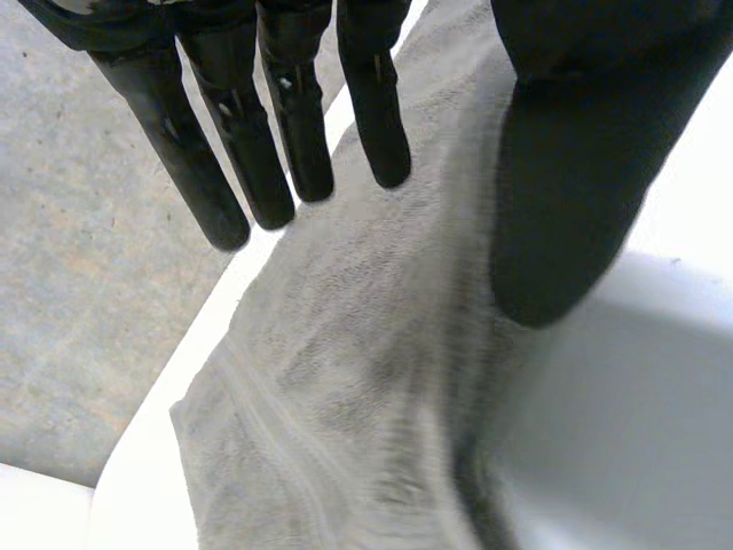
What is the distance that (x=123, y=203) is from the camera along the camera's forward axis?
1.854 ft

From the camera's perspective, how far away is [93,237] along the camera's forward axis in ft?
1.824

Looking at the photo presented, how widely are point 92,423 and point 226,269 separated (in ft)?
0.866

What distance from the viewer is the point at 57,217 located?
536 millimetres

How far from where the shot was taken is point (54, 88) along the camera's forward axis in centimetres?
51.6

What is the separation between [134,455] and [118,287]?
8.24 inches

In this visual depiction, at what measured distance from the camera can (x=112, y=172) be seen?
0.554 m

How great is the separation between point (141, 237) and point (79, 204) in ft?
0.256

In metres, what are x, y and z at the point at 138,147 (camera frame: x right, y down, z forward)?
(-0.290, -0.166, 0.563)

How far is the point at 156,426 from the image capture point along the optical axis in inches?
20.24

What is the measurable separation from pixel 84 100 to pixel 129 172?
0.306ft

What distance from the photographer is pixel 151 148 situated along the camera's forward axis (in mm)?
570

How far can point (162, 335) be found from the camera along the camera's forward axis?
1.995 ft

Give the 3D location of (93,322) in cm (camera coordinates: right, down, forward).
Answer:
(-35.0, 5.6, 57.0)

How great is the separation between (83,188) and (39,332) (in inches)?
7.27

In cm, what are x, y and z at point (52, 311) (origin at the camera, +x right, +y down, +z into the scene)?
(-38.8, 4.0, 54.8)

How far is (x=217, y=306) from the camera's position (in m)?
0.579

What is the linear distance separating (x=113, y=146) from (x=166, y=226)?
0.114 meters
